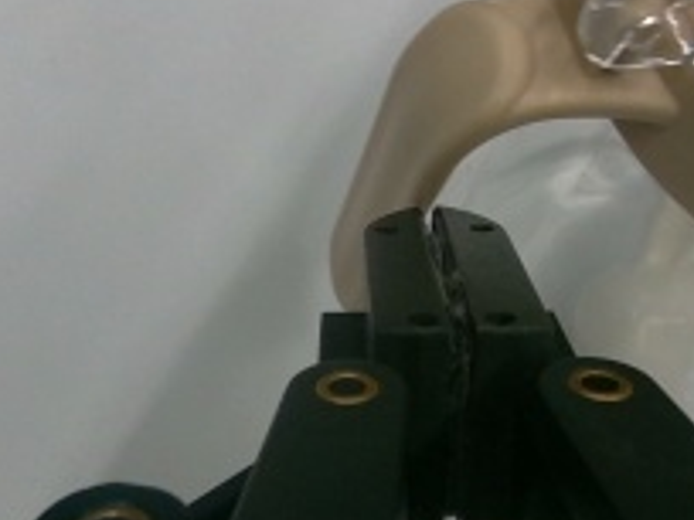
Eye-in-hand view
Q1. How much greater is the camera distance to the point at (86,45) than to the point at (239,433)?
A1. 3.8 centimetres

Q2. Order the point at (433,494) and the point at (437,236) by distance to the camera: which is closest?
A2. The point at (433,494)

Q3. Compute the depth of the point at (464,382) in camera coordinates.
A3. 8.5 centimetres

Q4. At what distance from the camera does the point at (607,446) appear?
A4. 6.6 centimetres

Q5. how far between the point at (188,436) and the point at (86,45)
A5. 10.4 centimetres

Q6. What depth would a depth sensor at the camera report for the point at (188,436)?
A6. 15.0 centimetres

